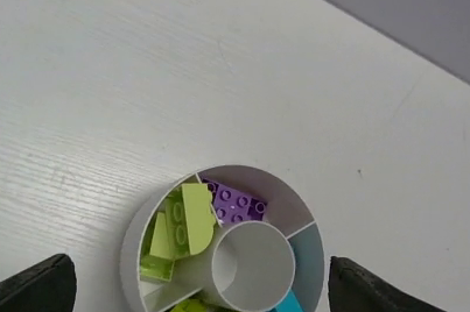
1. If this photo were rotated 180 degrees, which would then sit nearer the top edge, the purple brick located at (239,206) or the round hub located at (252,263)? Format: JSON
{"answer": "the round hub"}
2. If the photo were a map with north at the top, would the purple brick located at (239,206) be south of the round hub located at (252,263)? Format: JSON
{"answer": "no"}
